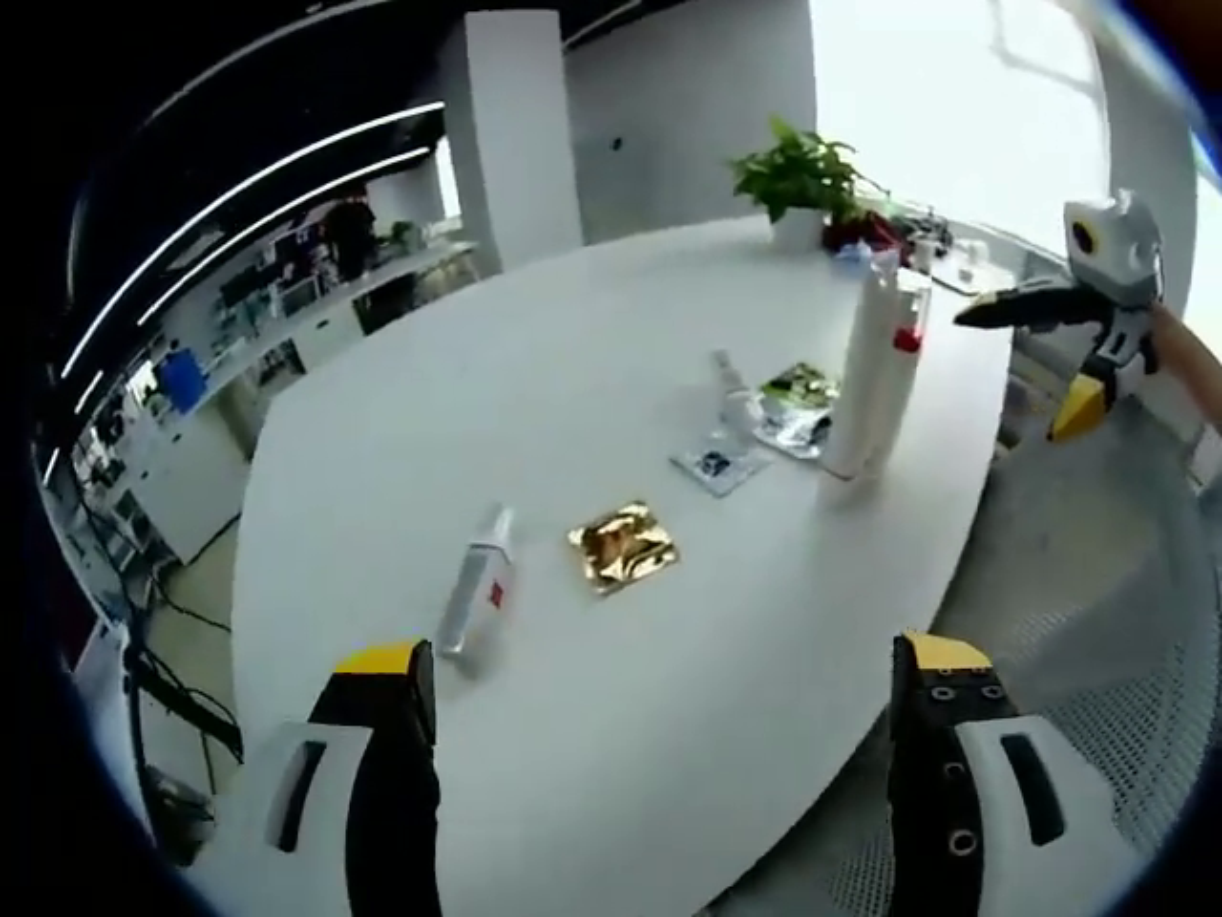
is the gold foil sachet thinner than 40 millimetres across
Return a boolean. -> false
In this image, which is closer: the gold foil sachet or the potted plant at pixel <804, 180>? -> The gold foil sachet.
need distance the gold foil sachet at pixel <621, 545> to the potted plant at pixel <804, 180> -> roughly 935 millimetres
